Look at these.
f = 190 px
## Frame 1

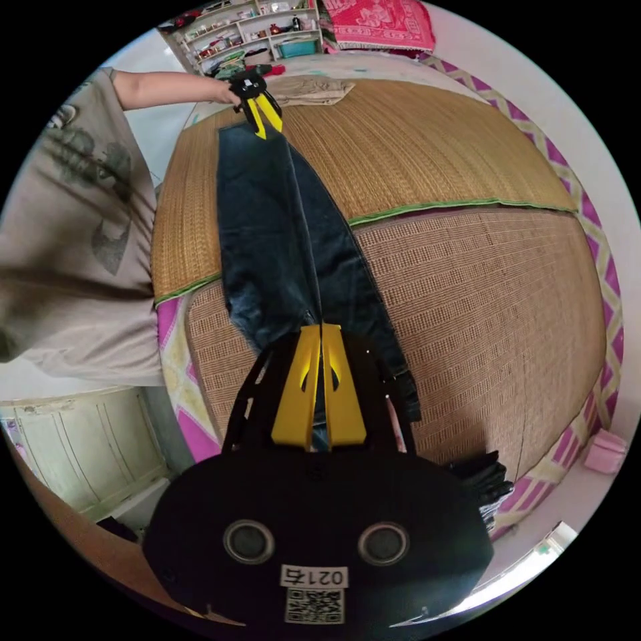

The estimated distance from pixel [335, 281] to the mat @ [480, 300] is thirty-four centimetres.
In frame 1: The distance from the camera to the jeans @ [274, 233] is thirty-six centimetres.
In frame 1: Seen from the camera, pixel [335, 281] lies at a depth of thirty-six centimetres.
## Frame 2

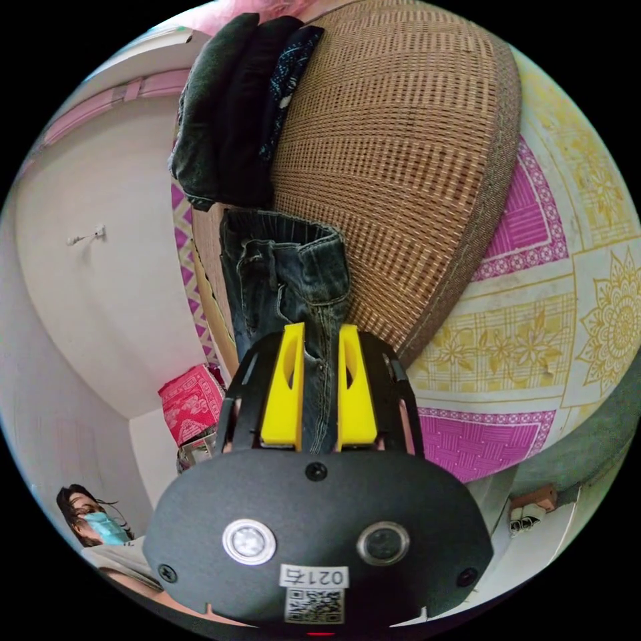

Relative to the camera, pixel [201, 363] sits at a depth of two hundred forty-seven centimetres.
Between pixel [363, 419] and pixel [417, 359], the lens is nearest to pixel [363, 419].
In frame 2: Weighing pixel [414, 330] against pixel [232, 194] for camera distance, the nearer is pixel [414, 330].
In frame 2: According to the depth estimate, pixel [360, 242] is sixteen centimetres from the camera.
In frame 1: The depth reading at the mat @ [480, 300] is thirty-four centimetres.
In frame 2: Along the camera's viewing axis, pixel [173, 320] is one hundred eighty-four centimetres out.
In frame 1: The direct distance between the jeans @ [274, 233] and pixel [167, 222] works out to forty centimetres.
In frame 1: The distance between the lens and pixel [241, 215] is thirty-eight centimetres.
